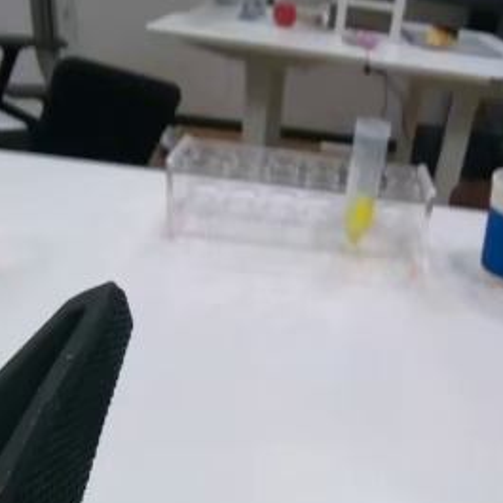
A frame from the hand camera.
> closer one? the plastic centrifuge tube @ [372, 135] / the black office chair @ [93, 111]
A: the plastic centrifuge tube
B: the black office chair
A
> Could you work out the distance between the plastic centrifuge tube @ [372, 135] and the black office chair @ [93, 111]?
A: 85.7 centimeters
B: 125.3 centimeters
A
